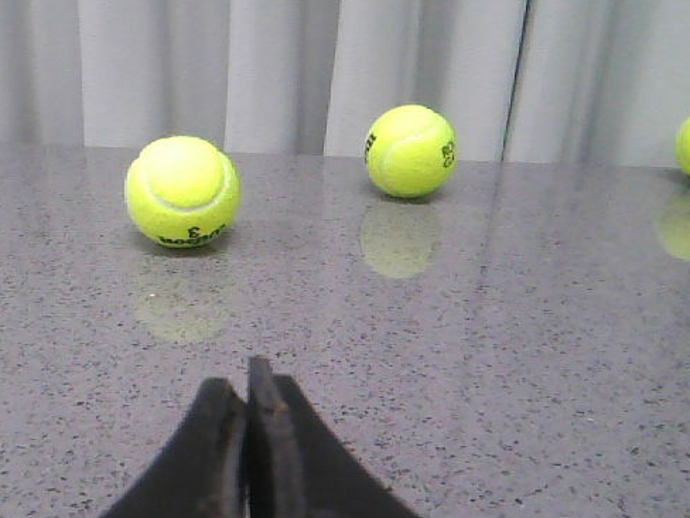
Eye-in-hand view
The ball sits 37 centimeters from the camera.
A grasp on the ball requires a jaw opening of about 6 centimeters.
